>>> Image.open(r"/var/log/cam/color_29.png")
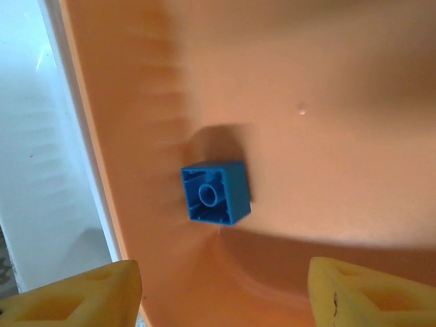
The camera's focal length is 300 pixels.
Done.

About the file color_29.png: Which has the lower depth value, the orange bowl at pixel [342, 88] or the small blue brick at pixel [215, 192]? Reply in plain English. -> The orange bowl, I think.
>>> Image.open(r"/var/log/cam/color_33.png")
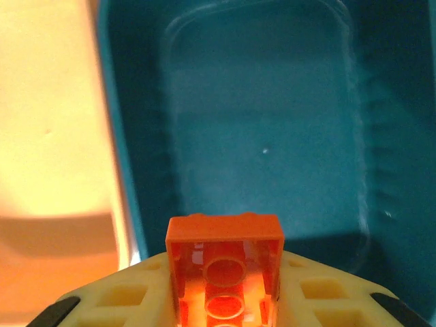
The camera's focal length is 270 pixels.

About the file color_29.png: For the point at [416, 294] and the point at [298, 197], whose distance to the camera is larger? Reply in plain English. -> I'd go with the point at [298, 197].
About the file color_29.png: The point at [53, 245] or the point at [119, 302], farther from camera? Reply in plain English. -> The point at [53, 245] sits farther back.
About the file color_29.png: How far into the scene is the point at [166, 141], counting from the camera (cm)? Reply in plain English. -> It's roughly 17.9 cm from the lens.
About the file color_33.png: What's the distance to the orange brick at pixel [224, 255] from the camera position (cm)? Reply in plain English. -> Approximately 7.2 cm.
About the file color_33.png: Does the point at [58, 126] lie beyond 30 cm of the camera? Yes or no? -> No
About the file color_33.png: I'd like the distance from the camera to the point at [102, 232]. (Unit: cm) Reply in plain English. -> Depth: 21.5 cm.
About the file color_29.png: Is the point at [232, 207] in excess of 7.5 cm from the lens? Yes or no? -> Yes
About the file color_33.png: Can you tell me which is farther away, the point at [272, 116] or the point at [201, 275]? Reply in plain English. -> the point at [272, 116]
